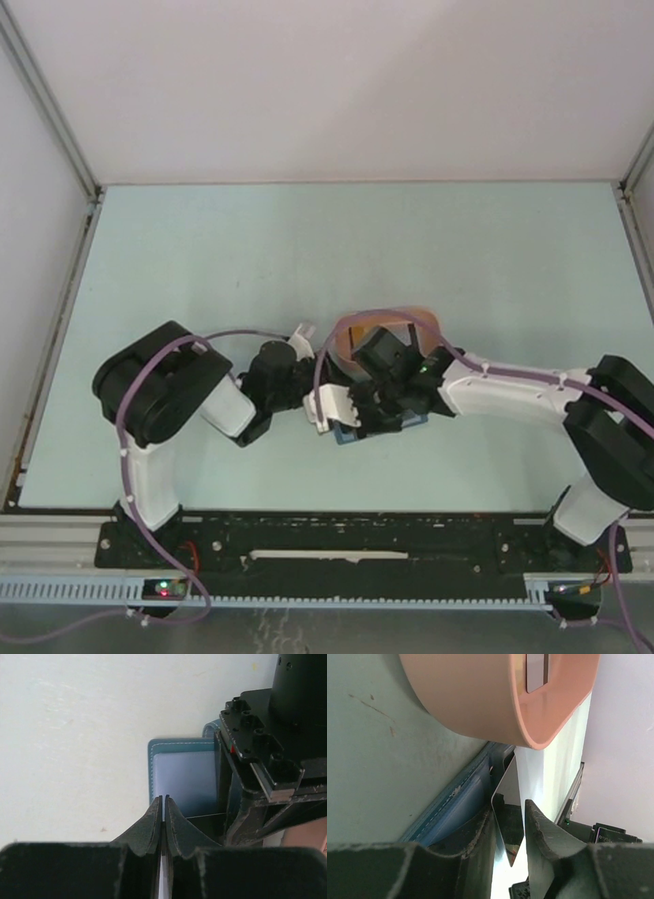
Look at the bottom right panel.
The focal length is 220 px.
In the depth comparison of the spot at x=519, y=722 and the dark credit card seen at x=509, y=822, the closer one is the spot at x=519, y=722.
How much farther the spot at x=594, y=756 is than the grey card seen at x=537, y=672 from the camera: 50.3 centimetres.
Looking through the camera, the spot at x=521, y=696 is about 14.7 centimetres away.
